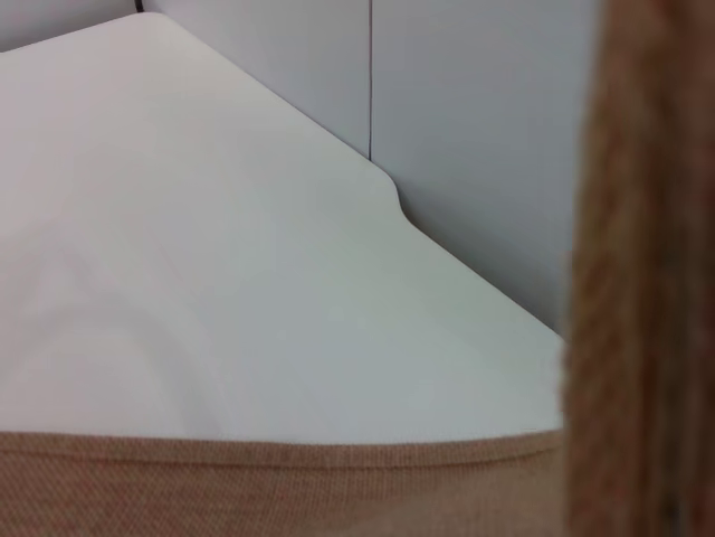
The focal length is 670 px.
**Compute the depth of the surface at x=239, y=227 in camera coordinates. [centimeters] Leave out the unit.**
43.9

**How far back from the lens is the surface at x=523, y=30? [centimeters] Leave out the unit.**
33.4

**Work out how far the surface at x=332, y=140 is from the camera's viewpoint. [centimeters] Leave out the unit.**
51.2

**Work out how far the surface at x=122, y=256 is from the camera's viewpoint. [centimeters] Leave out the unit.**
42.1

**Can you measure the surface at x=523, y=30 to the surface at x=521, y=450? [centimeters] Leave out the unit.**
20.1

